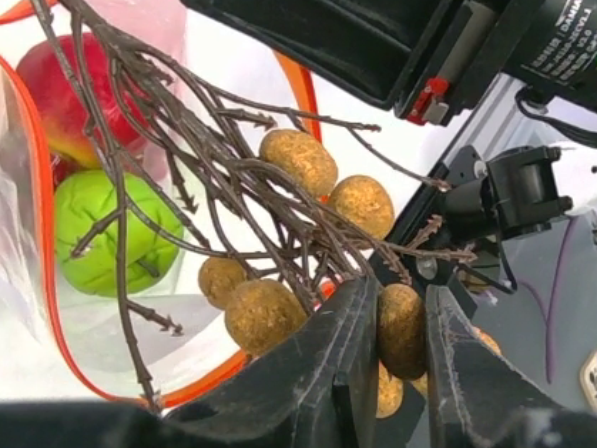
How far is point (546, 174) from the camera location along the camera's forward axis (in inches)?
20.85

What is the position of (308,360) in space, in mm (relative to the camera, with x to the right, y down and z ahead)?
(2, 21, 95)

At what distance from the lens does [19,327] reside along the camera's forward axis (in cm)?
39.4

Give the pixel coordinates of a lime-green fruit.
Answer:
(113, 231)

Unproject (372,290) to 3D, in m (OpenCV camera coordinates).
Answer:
(0.016, 0.014, 0.133)

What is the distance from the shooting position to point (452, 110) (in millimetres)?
210

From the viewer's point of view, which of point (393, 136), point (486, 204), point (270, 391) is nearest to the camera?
point (270, 391)

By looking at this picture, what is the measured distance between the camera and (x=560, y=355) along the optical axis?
0.736m

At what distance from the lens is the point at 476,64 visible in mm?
197

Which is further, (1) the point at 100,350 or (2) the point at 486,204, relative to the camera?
(2) the point at 486,204

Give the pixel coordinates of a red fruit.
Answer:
(71, 96)

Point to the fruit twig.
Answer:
(299, 159)

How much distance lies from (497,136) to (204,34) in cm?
37.1

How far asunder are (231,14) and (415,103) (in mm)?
69

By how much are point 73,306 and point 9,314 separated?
0.033 metres

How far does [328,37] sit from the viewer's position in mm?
214

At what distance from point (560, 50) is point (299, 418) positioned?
0.177 m

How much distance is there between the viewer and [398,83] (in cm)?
21.0

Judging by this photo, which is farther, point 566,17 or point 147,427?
point 566,17

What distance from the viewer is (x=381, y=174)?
613 millimetres
